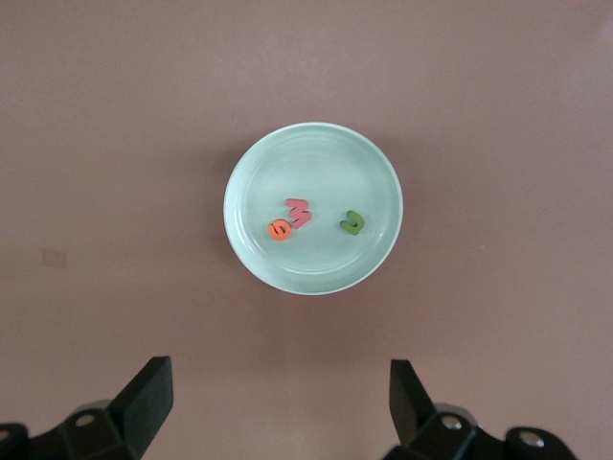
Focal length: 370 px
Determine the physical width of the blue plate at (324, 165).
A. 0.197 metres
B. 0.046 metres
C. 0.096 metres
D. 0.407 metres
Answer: A.
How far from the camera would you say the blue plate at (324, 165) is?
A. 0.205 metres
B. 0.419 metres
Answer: B.
